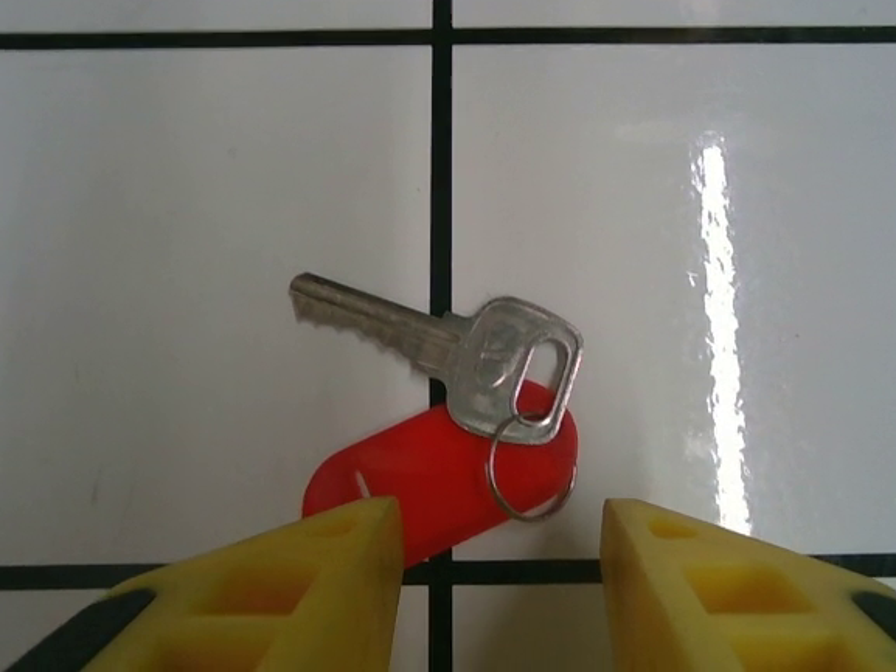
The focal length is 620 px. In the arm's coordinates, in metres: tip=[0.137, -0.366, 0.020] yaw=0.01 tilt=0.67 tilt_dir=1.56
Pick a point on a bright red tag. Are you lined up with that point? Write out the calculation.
Bright red tag: at (412, 486)
Going straight down, the gripper lands at: (501, 517)
Gap right in the picture ≈ -0.015 m
Gap up in the picture ≈ 0.005 m
Picture right, in the arm's axes = (cos(yaw), sin(yaw)) = (cos(0.01), sin(0.01)) = (1.000, 0.010)
Picture up, in the arm's axes = (-sin(yaw), cos(yaw)) = (-0.010, 1.000)
Move = gap right · picture right + gap up · picture up = -0.015 · (1.000, 0.010) + 0.005 · (-0.010, 1.000) = (-0.015, 0.005) m
Goal = tip + move = (0.137, -0.366) + (-0.015, 0.005) = (0.122, -0.361) m
Length of the move = √((-0.015)² + 0.005²) = 0.016 m
Lined up (within 0.02 m)? 0.016 < 0.02, so yes
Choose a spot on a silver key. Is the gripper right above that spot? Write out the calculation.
Silver key: at (420, 334)
Going straight down, the gripper lands at: (501, 517)
Gap right in the picture ≈ -0.014 m
Gap up in the picture ≈ 0.031 m
Picture right, in the arm's axes = (cos(yaw), sin(yaw)) = (cos(0.01), sin(0.01)) = (1.000, 0.010)
Picture up, in the arm's axes = (-sin(yaw), cos(yaw)) = (-0.010, 1.000)
Move = gap right · picture right + gap up · picture up = -0.014 · (1.000, 0.010) + 0.031 · (-0.010, 1.000) = (-0.014, 0.031) m
Goal = tip + move = (0.137, -0.366) + (-0.014, 0.031) = (0.123, -0.335) m
Length of the move = √((-0.014)² + 0.031²) = 0.034 m
Lined up (within 0.02 m)? 0.034 ≥ 0.02, so no
